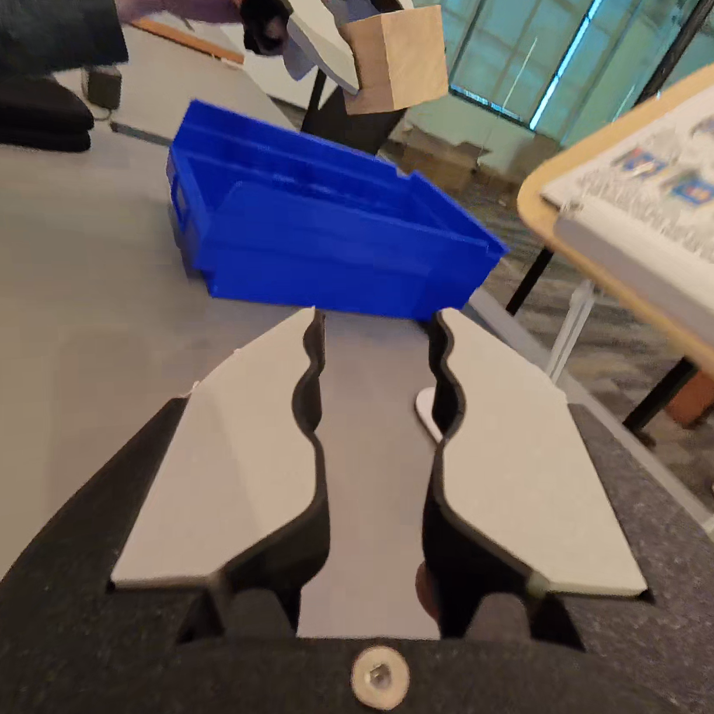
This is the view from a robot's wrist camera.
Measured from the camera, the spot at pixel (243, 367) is 10cm away.
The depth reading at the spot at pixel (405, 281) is 45cm.
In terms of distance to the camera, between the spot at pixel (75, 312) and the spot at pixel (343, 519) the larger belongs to the spot at pixel (75, 312).
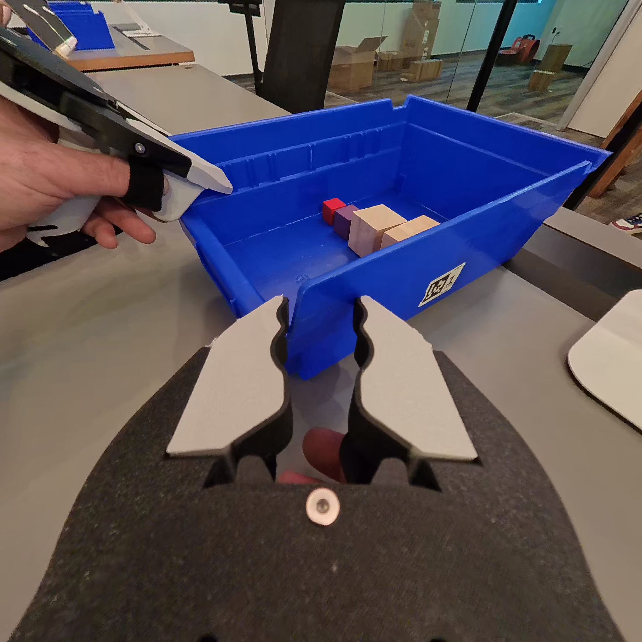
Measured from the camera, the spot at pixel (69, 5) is 116cm away.
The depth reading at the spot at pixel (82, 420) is 17cm.
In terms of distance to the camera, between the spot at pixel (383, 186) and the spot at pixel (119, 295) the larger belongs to the spot at pixel (383, 186).
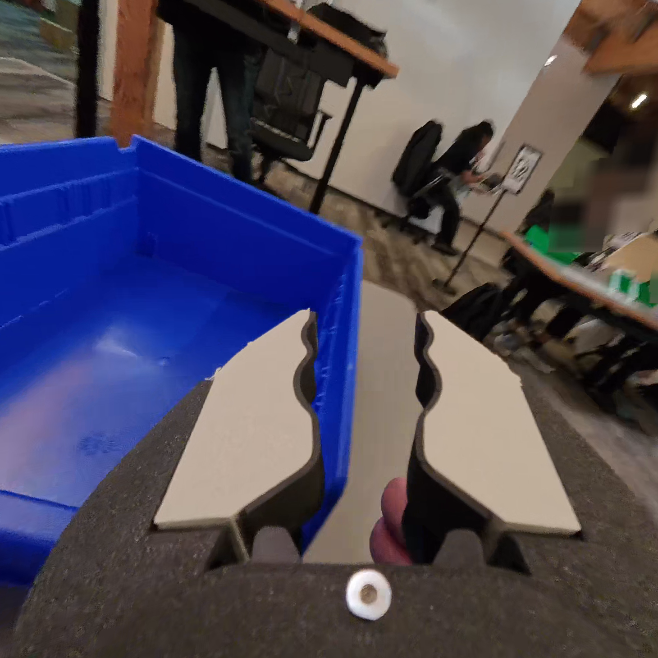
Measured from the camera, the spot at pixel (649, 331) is 191cm away.
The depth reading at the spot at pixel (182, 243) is 37cm.
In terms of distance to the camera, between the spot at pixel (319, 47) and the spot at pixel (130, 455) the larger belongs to the spot at pixel (319, 47).
